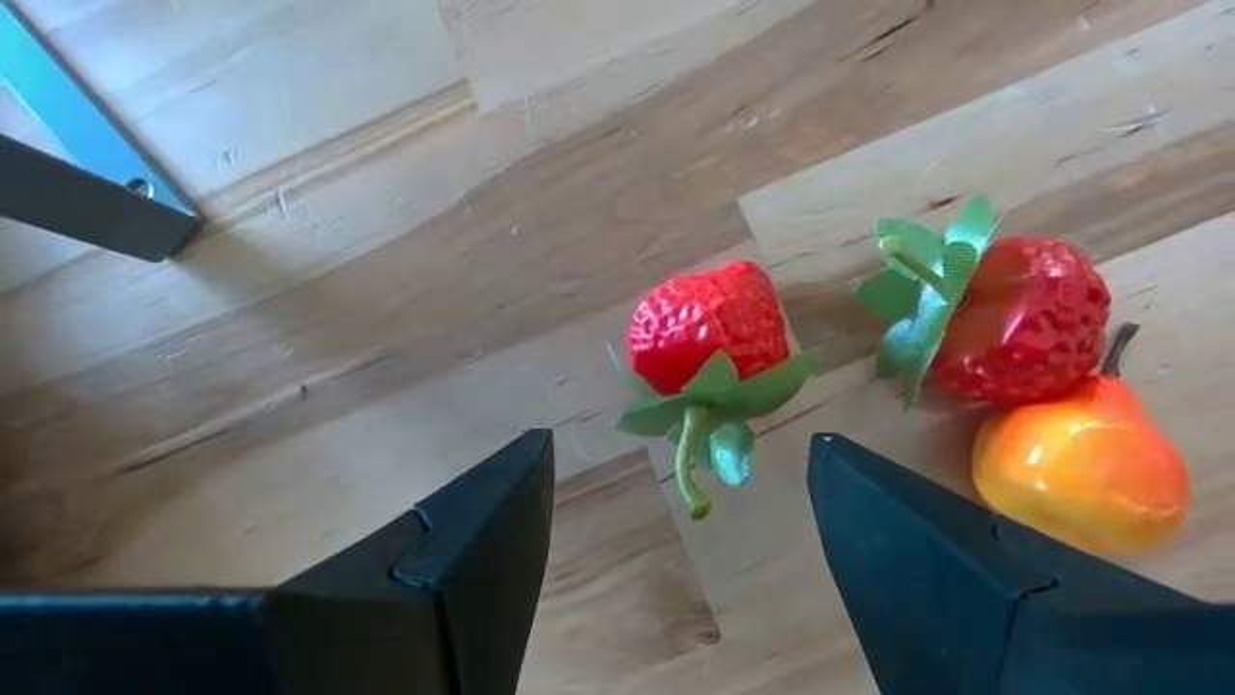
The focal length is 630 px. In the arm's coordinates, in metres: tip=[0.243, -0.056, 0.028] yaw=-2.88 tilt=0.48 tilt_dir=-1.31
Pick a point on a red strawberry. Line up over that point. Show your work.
Red strawberry: pixel (709, 331)
Going straight down, the gripper lands at: (677, 460)
Error right in the image ≈ 0.006 m
Error up in the image ≈ 0.022 m
Image right, in the arm's axes = (cos(yaw), sin(yaw)) = (cos(-2.88), sin(-2.88)) = (-0.966, -0.259)
Image up, in the arm's axes = (-sin(yaw), cos(yaw)) = (0.259, -0.966)
Move = error right × image right + error up × image up = 0.006 × (-0.966, -0.259) + 0.022 × (0.259, -0.966) = (0.000, -0.023) m
New position = tip + move = (0.243, -0.056) + (0.000, -0.023) = (0.243, -0.079) m
Length of the move = √(0.000² + (-0.023)²) = 0.023 m
Lined up already (within 0.02 m)? 0.023 ≥ 0.02, so no
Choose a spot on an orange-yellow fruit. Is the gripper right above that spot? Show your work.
Orange-yellow fruit: pixel (1077, 466)
Going straight down, the gripper lands at: (677, 460)
Error right in the image ≈ 0.066 m
Error up in the image ≈ -0.001 m
Image right, in the arm's axes = (cos(yaw), sin(yaw)) = (cos(-2.88), sin(-2.88)) = (-0.966, -0.259)
Image up, in the arm's axes = (-sin(yaw), cos(yaw)) = (0.259, -0.966)
Move = error right × image right + error up × image up = 0.066 × (-0.966, -0.259) + (-0.001) × (0.259, -0.966) = (-0.064, -0.016) m
New position = tip + move = (0.243, -0.056) + (-0.064, -0.016) = (0.179, -0.072) m
Length of the move = √((-0.064)² + (-0.016)²) = 0.066 m
Lined up (within 0.02 m)? 0.066 ≥ 0.02, so no
